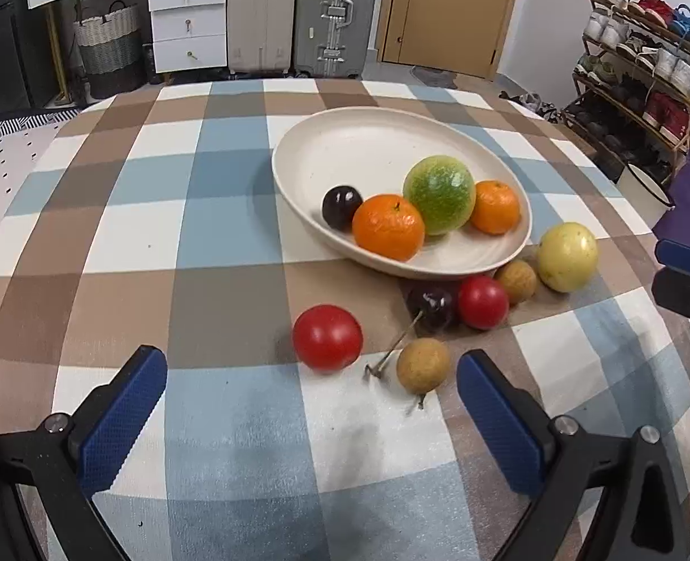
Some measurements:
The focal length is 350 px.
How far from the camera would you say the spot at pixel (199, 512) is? That's 117 millimeters.
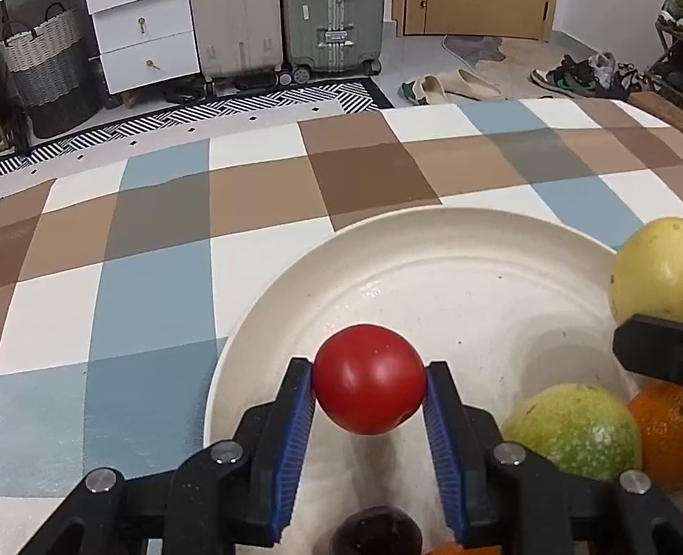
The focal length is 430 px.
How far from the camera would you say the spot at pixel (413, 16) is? That's 2051 millimeters.
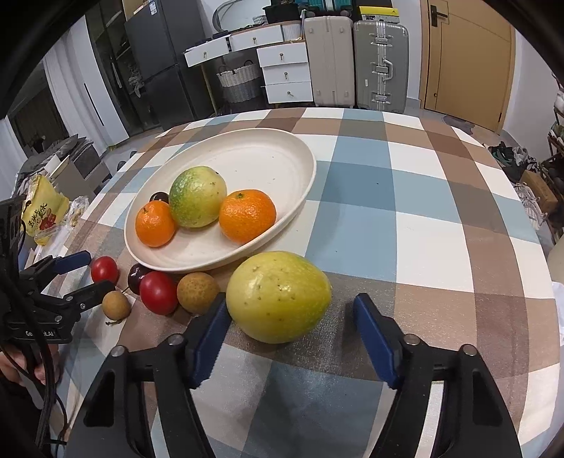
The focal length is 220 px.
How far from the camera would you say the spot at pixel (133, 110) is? That's 1932 millimeters.
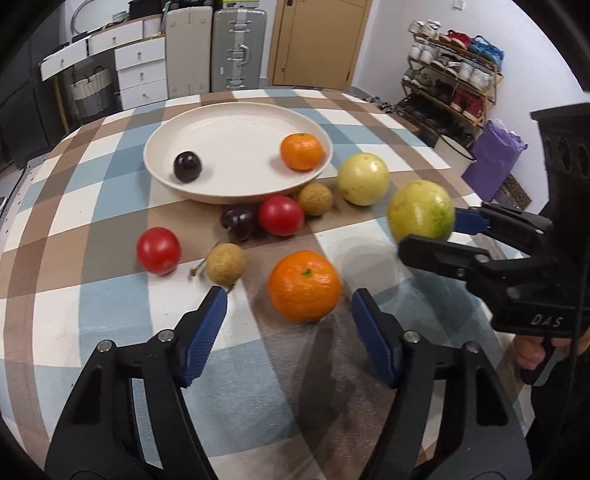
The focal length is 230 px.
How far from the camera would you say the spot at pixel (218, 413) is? That's 93 millimeters.
